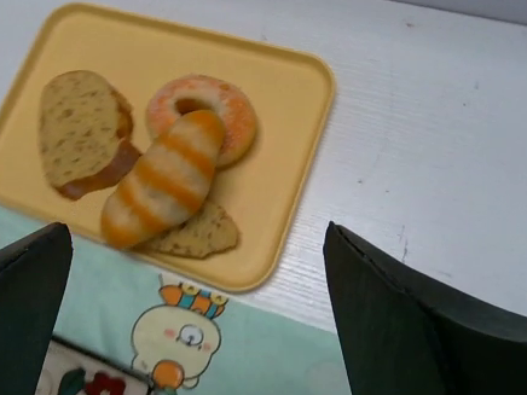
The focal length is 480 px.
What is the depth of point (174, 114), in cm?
40.2
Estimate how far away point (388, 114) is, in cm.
40.6
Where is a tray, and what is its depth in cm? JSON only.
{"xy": [139, 52], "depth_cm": 46.7}
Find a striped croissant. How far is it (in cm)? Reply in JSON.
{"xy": [166, 185], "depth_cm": 35.3}
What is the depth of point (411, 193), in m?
0.384
